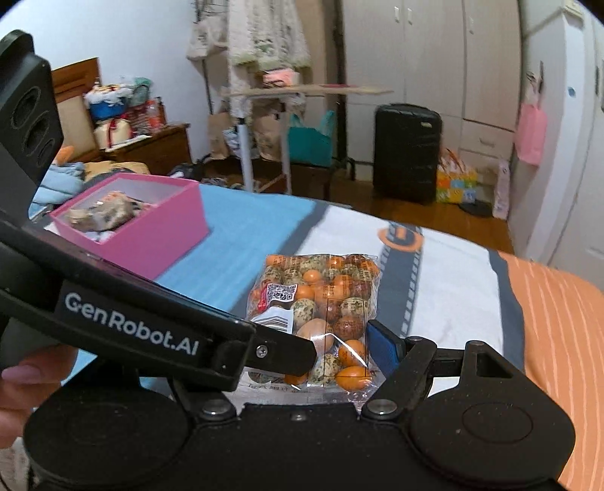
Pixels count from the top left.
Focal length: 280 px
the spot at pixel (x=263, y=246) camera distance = 470 mm
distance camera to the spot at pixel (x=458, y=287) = 351 mm
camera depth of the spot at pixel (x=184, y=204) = 421 mm
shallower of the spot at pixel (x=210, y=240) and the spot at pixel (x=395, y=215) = the spot at pixel (x=210, y=240)
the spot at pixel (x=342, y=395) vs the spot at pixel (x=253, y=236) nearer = the spot at pixel (x=342, y=395)
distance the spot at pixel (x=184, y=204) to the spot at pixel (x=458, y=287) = 432 mm
